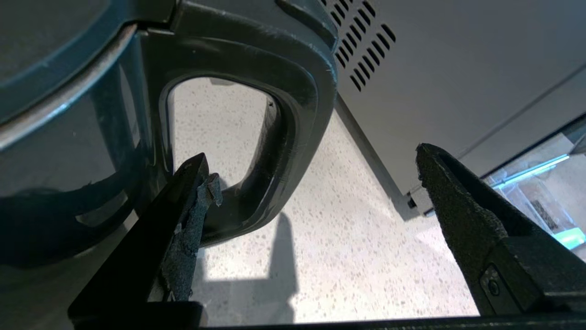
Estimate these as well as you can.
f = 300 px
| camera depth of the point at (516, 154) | 22.1 centimetres |
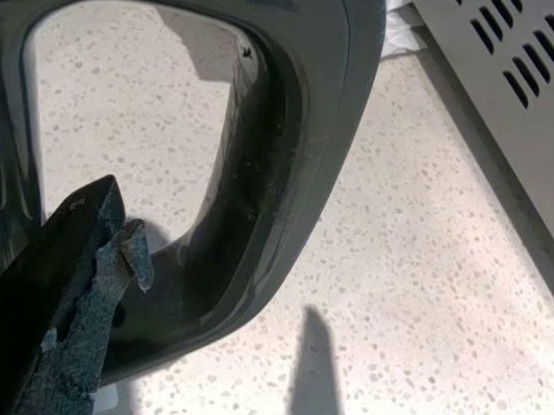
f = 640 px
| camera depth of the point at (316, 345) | 27.5 centimetres |
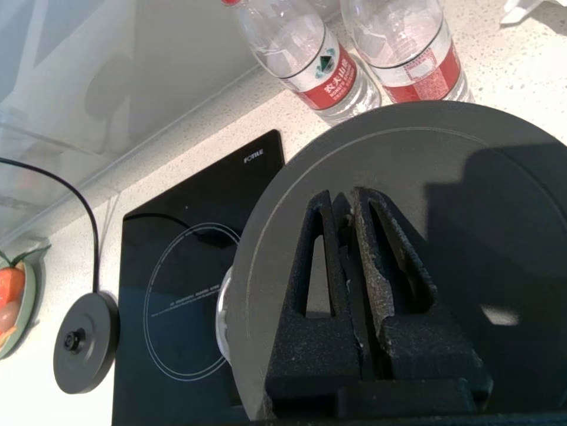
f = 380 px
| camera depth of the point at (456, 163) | 11.9 centimetres |
